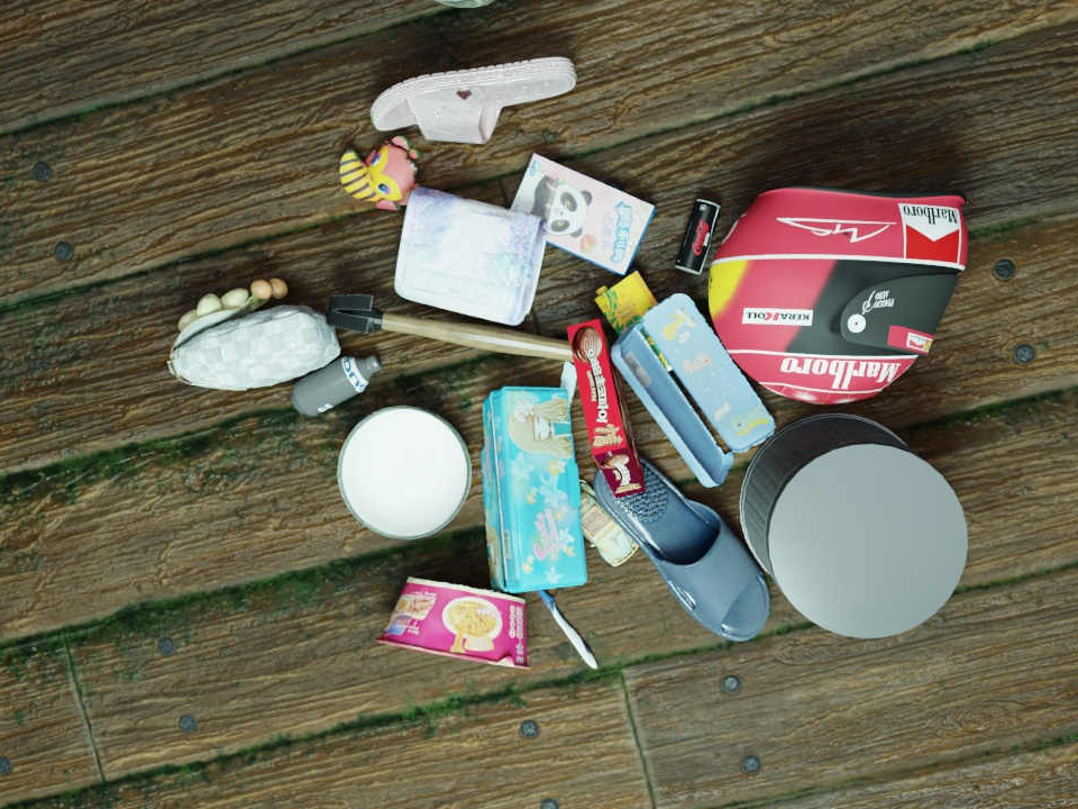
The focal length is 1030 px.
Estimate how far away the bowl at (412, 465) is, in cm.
120.3
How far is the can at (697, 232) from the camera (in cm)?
118.3
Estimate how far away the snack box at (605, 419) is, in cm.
112.3
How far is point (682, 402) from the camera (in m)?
1.135
